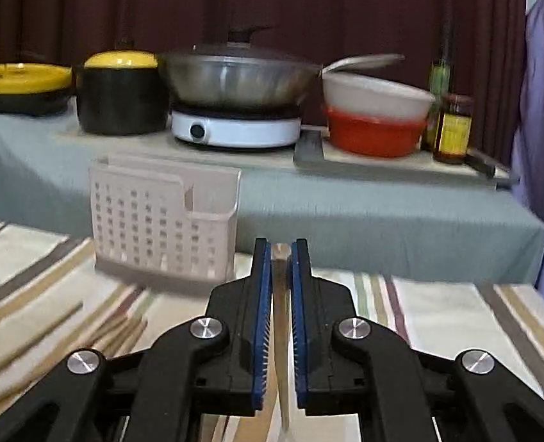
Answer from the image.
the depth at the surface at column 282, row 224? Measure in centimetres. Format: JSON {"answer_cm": 59}
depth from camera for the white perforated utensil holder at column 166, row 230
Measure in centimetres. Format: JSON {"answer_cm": 44}
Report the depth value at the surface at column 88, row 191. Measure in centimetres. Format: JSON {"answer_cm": 63}
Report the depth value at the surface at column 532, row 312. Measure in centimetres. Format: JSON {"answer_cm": 44}
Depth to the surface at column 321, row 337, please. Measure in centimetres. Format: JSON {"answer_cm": 8}
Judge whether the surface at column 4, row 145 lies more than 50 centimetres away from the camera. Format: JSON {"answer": true}
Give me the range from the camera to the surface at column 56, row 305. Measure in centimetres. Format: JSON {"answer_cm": 40}
